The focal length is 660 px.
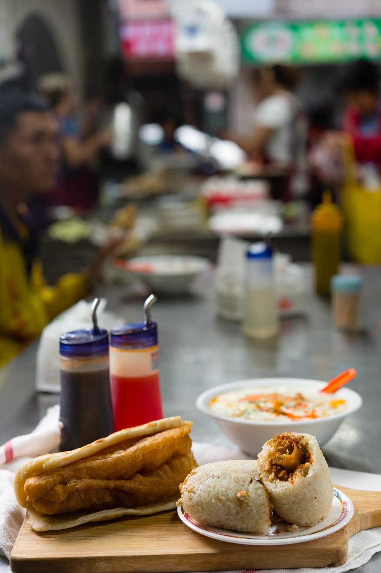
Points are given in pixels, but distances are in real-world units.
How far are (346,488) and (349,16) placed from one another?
9841 millimetres

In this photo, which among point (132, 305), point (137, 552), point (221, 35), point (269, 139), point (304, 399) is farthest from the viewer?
point (269, 139)

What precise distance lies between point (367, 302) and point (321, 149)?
7.21 ft

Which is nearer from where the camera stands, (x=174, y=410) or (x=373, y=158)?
(x=174, y=410)

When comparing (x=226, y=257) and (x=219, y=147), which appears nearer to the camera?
(x=226, y=257)

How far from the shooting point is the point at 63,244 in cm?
388

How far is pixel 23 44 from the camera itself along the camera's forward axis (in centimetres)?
545

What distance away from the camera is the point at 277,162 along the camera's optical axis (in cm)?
703

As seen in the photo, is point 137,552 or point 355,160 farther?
point 355,160

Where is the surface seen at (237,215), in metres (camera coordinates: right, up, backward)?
(0.32, 0.48, -4.48)

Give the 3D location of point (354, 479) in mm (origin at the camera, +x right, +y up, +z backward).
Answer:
(283, -333, -1141)

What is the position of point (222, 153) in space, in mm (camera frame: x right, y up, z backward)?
(371, 1535, -7609)

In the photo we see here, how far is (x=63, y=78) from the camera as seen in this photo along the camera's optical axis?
6.39m

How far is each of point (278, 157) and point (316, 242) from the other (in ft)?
14.9

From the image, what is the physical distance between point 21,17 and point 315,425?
207 inches

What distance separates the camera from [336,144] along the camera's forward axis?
444 centimetres

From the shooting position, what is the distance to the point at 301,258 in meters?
3.80

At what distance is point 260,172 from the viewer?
6.59 meters

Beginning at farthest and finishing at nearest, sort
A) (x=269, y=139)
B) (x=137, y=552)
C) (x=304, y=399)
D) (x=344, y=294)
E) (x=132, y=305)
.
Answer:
(x=269, y=139)
(x=132, y=305)
(x=344, y=294)
(x=304, y=399)
(x=137, y=552)

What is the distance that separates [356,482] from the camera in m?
1.13

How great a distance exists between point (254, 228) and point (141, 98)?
5704 millimetres

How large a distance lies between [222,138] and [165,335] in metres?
5.28

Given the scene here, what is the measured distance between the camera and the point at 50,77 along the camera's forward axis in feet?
19.5
